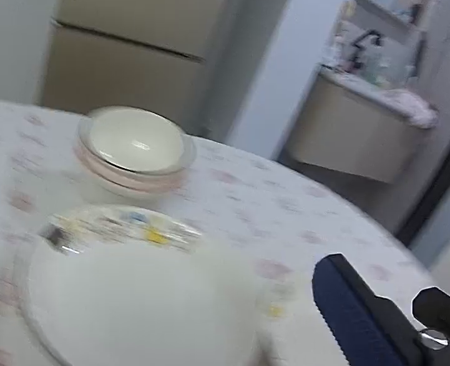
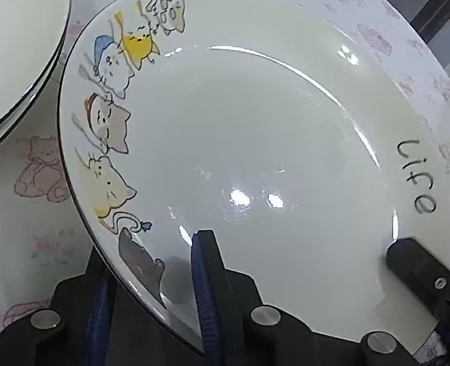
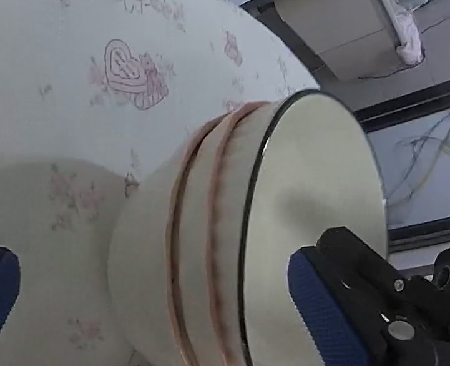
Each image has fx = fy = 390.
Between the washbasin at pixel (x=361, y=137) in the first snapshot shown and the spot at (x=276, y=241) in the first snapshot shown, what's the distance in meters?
1.39
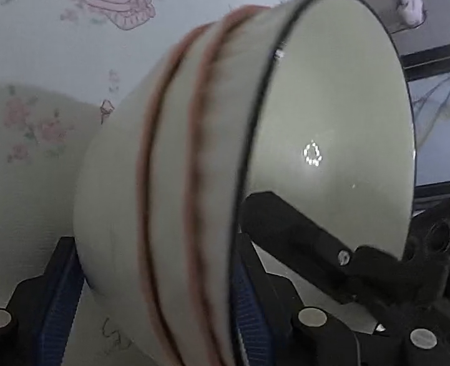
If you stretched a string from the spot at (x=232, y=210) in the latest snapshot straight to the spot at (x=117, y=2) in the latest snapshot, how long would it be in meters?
0.13
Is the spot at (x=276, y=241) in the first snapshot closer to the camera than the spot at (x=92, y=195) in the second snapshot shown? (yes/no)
no
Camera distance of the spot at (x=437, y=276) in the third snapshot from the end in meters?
0.15
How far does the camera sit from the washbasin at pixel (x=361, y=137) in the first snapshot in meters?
1.73
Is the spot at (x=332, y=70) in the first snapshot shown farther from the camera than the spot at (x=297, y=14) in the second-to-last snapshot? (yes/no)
yes
